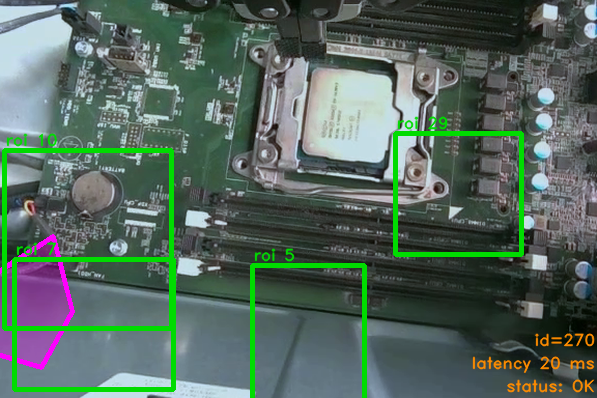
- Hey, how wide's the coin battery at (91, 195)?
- 0.9 inches.
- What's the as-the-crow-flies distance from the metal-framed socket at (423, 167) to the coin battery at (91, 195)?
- 6.2 inches.
